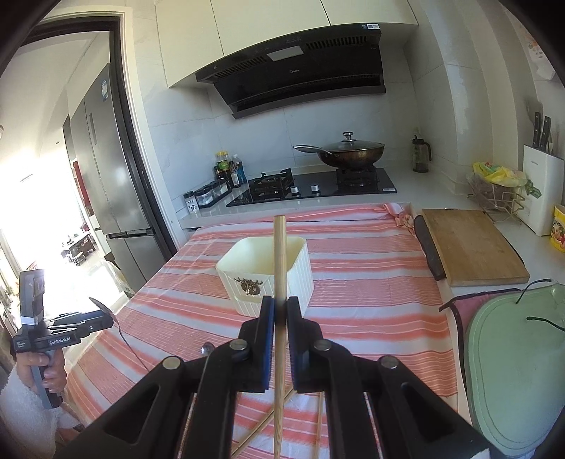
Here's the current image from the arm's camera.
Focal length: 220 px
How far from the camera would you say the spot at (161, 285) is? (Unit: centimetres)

about 62.5 cm

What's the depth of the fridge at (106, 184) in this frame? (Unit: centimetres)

about 101.7 cm

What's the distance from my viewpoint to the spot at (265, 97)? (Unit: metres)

about 1.011 m

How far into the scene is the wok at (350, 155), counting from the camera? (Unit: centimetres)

about 78.7 cm

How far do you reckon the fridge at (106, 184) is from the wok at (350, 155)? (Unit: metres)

about 1.399 m

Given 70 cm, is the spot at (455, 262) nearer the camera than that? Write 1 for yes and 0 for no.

1

